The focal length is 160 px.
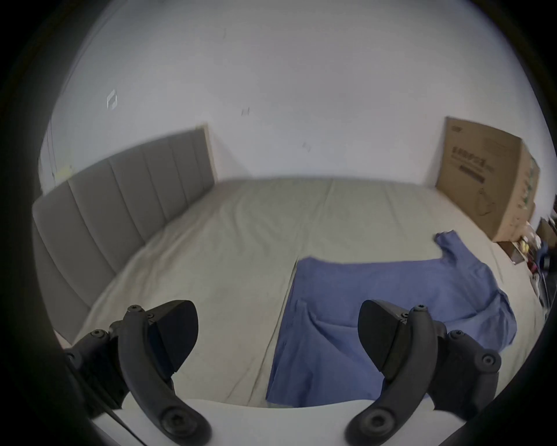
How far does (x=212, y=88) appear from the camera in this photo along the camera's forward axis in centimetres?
69.8

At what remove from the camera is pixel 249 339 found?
23.7 cm

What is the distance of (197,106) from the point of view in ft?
2.513

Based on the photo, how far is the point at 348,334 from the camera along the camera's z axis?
22.5 cm

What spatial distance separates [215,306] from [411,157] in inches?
45.43

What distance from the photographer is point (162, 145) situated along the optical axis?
535 mm

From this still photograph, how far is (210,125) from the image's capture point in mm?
836

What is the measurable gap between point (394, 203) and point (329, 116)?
1.780 ft

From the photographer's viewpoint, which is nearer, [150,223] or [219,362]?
[219,362]

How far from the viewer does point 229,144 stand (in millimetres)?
894

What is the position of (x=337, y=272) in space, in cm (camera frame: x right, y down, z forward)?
(13.2, 10.9, 34.2)

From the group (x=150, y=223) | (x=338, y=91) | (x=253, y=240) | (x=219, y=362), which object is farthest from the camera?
(x=338, y=91)

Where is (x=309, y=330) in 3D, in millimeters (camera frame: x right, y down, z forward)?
(54, 186, 243)

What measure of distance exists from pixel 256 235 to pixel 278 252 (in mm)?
106

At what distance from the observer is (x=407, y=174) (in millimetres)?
774

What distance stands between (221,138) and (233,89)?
0.313 m

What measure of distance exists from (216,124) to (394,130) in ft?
3.379

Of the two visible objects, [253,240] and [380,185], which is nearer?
[253,240]

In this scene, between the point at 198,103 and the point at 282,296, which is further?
the point at 198,103

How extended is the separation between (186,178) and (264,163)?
44.8 centimetres

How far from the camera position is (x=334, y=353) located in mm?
201

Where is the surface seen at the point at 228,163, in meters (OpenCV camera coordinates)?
(-0.315, -0.379, 0.961)

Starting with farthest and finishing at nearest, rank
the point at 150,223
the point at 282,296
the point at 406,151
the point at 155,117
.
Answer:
the point at 155,117, the point at 406,151, the point at 150,223, the point at 282,296
